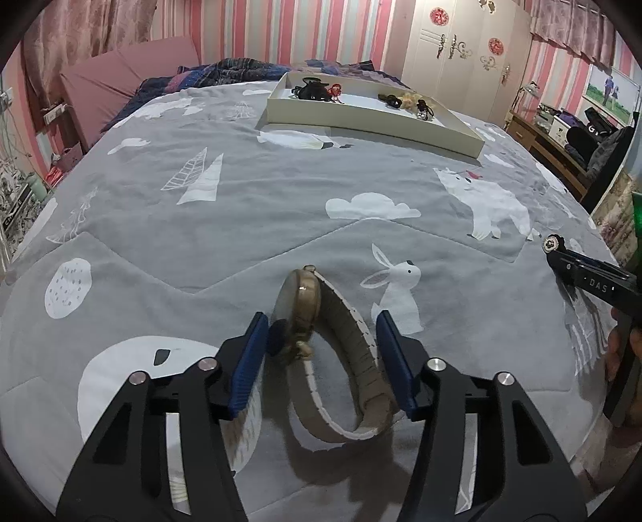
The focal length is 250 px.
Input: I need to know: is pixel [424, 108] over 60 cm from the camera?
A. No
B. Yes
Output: A
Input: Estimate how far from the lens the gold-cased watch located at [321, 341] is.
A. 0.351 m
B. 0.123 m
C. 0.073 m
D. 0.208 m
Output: B
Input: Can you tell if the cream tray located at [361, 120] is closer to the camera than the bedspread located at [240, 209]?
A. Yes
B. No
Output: B
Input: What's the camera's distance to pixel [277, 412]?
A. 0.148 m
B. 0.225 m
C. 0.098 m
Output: C
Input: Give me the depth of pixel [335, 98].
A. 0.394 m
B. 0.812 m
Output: A
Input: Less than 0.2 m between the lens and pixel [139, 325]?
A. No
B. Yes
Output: B
